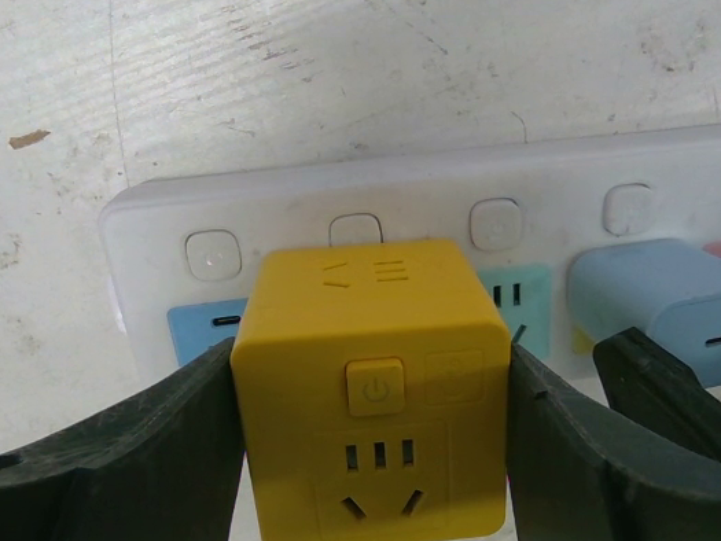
### Find the distance between the point at 543,94 and the camera. Use centimetres. Roughly is fine.
It's about 19 cm away.

### Find the depth of the point at 247,431. Use centimetres. Roughly is fine.
Depth: 13 cm.

### Work out how far the point at 593,116 is from the point at 543,94. Use centimetres. Roughly is fine.
About 2 cm, straight-line.

